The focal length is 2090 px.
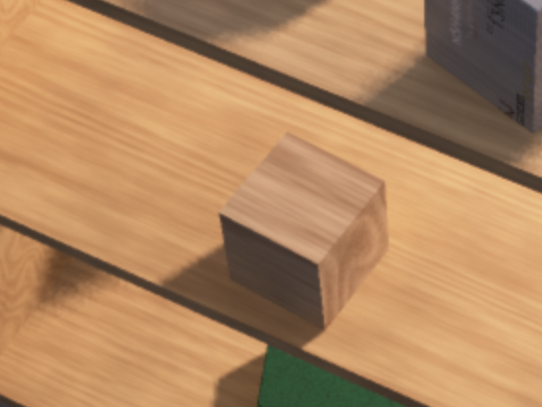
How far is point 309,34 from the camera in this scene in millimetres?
929

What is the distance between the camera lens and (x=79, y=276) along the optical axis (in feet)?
4.69

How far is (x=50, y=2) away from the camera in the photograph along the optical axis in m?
1.27

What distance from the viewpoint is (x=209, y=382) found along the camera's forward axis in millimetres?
1372

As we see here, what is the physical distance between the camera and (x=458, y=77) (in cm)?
90.5
